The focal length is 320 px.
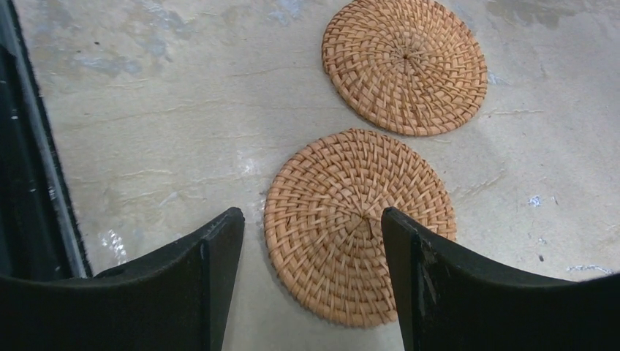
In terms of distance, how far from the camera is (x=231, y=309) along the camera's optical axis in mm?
143

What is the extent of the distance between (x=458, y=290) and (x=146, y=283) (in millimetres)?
68

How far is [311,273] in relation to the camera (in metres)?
0.150

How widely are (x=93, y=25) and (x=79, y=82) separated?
0.038 meters

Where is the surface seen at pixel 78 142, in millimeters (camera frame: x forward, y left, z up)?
(157, 119, 19)

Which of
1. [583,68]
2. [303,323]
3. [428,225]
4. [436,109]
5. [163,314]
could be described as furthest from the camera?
[583,68]

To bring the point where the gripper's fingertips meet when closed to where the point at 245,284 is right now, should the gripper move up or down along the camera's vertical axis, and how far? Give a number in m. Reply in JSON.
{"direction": "down", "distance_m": 0.033}

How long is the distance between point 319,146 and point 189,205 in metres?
0.073

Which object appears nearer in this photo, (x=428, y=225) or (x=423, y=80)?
(x=428, y=225)

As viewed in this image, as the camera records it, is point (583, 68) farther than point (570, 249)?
Yes

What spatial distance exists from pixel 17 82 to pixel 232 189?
0.124 metres

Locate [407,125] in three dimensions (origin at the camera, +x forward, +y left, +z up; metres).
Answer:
(0.182, -0.053, 0.032)

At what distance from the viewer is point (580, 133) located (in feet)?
0.665

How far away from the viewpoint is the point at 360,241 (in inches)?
6.29

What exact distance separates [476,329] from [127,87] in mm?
190

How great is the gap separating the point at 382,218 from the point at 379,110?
0.065 m

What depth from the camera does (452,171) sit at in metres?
0.181

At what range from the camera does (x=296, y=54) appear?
192 mm

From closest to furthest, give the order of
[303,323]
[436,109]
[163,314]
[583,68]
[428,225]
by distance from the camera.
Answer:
1. [163,314]
2. [303,323]
3. [428,225]
4. [436,109]
5. [583,68]

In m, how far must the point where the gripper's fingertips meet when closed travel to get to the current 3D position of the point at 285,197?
0.018

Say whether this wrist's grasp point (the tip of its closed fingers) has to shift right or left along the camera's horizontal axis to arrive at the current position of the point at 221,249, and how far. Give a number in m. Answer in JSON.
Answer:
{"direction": "left", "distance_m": 0.032}

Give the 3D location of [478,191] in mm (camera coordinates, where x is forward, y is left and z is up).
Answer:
(179, -92, -6)

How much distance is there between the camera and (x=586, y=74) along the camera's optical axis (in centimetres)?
22.0

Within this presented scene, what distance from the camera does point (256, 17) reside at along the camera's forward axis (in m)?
0.196

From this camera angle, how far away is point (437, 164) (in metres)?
0.182

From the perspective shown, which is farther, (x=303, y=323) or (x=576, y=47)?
(x=576, y=47)

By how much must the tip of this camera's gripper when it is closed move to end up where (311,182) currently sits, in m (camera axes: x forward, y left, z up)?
(0.015, 0.001, 0.014)
